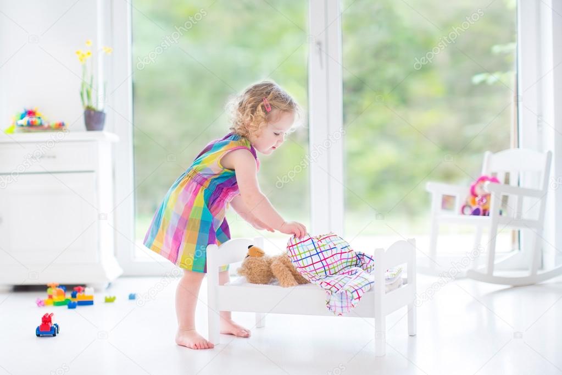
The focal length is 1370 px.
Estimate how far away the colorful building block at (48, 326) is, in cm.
436.7
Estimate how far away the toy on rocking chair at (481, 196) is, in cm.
537.3
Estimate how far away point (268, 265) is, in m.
4.228
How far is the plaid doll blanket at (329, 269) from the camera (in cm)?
415.1
